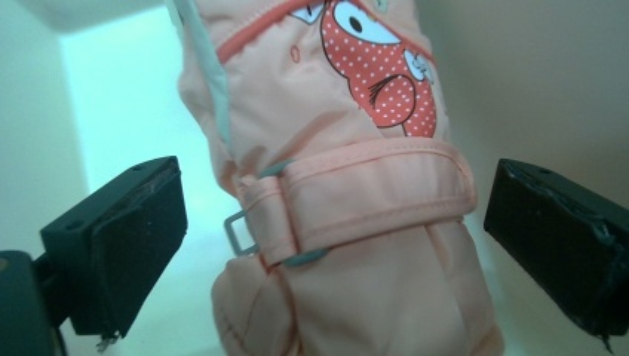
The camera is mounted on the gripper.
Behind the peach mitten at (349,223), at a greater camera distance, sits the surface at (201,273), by 4 in.
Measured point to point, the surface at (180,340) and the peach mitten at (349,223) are 6 in apart.
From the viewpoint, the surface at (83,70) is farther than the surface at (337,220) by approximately 5 in.
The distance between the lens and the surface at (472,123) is 7 in.
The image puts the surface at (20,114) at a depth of 7 in.
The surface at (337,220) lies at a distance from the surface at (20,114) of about 8 in.
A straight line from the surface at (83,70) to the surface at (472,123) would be 9 in long.
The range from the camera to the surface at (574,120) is 7 in.
